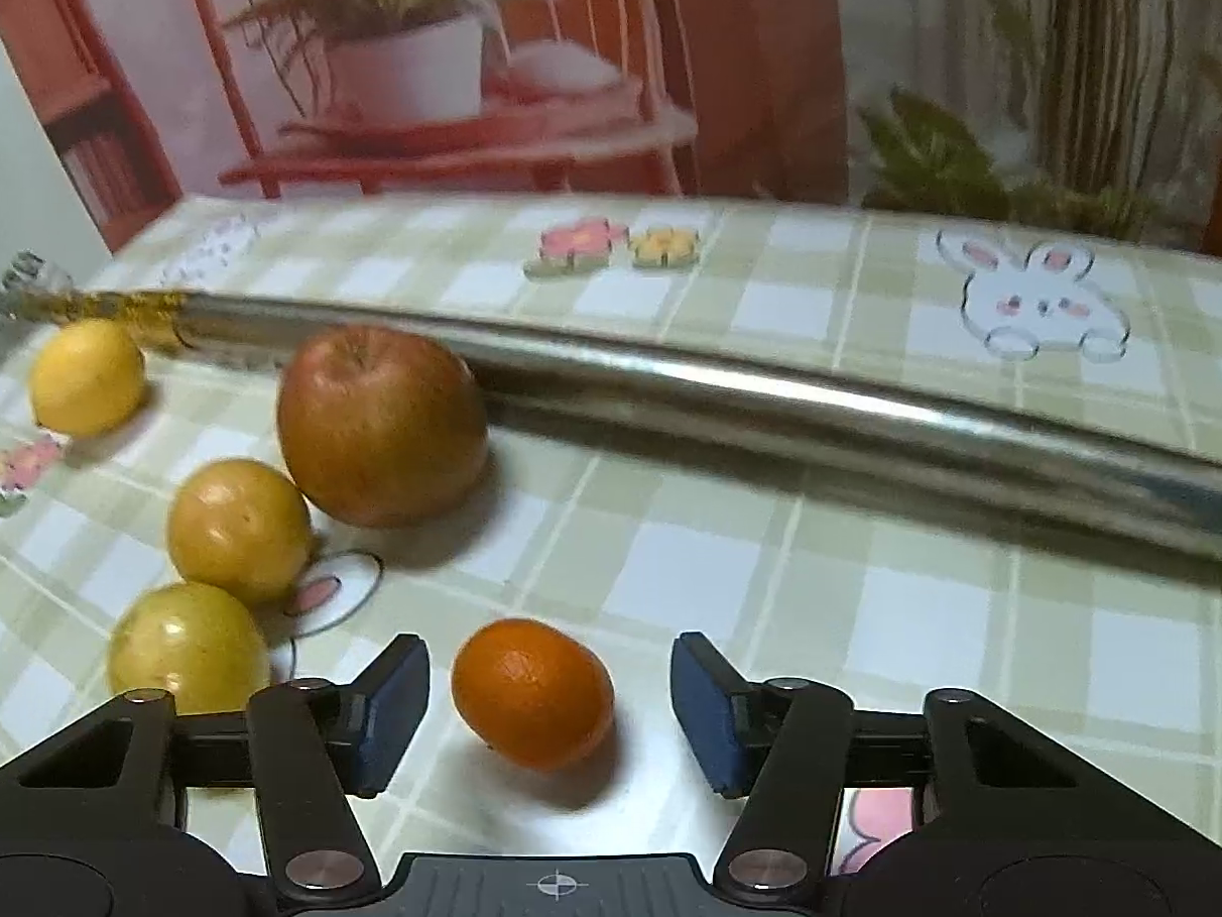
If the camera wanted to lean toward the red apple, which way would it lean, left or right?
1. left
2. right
1

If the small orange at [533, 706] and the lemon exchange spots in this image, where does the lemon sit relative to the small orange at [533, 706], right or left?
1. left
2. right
2

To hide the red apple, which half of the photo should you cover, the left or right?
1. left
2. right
1

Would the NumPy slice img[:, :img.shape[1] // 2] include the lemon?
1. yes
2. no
1

